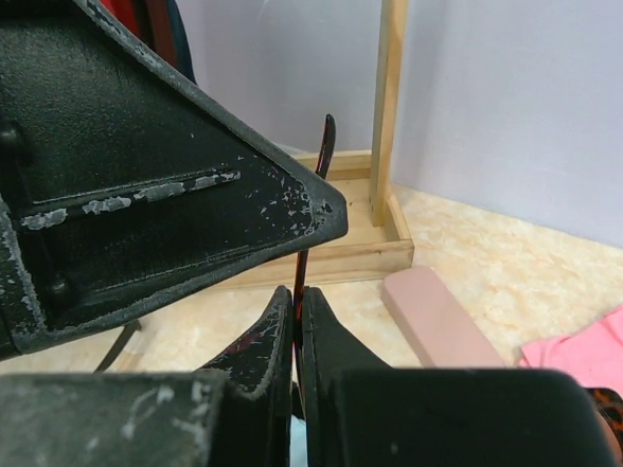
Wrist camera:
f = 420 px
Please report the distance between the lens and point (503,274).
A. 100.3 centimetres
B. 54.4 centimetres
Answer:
B
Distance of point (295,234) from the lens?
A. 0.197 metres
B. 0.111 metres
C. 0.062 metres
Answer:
B
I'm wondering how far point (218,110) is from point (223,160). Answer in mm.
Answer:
11 millimetres
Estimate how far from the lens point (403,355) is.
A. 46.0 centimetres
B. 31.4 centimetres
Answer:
A
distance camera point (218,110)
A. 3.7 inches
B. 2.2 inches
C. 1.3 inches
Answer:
A
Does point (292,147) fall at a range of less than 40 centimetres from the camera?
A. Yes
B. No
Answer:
B
